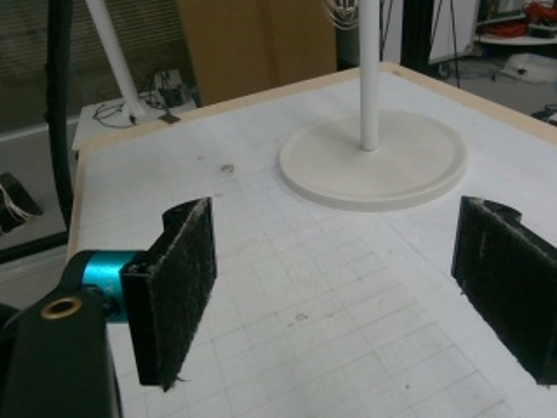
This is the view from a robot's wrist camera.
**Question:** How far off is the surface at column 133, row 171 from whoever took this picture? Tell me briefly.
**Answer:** 48.8 cm or so.

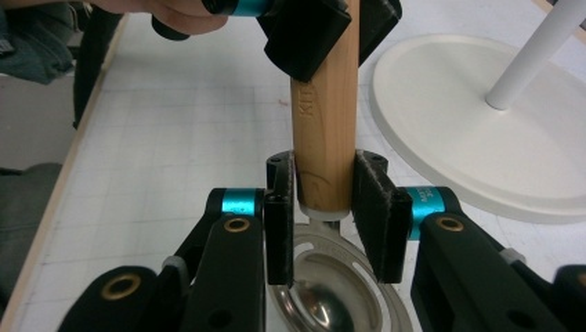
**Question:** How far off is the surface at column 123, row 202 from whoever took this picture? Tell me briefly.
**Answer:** 18.2 cm or so.

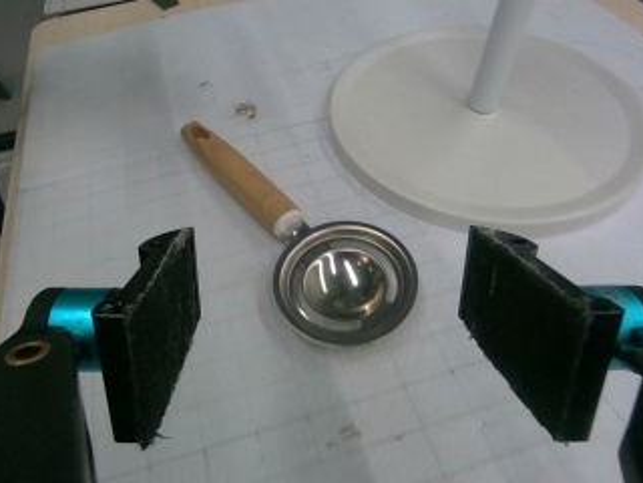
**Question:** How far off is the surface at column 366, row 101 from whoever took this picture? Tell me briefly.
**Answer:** 31.5 cm or so.

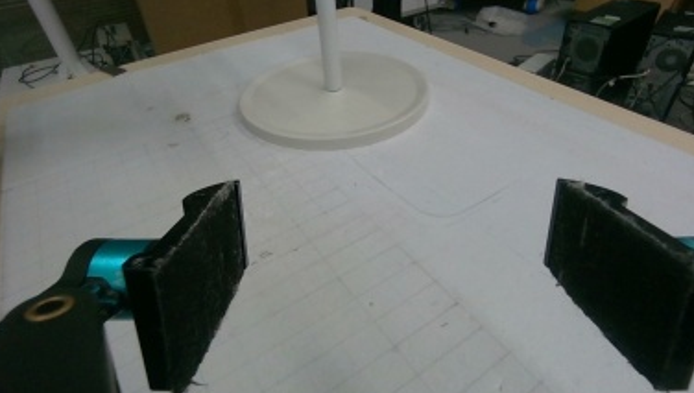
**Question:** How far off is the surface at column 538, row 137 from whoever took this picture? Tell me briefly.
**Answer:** 36.0 cm or so.

